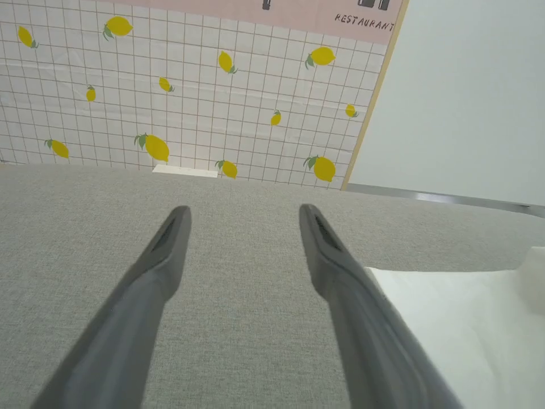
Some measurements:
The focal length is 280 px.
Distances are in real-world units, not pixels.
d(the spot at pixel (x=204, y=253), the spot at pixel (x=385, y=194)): 1157 mm.
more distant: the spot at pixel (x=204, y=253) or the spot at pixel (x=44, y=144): The spot at pixel (x=44, y=144).
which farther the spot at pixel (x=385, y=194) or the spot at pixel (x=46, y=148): The spot at pixel (x=385, y=194).
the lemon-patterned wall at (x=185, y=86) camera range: 823 mm.
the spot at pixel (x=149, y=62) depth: 775 mm.
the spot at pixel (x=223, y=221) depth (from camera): 353 mm.
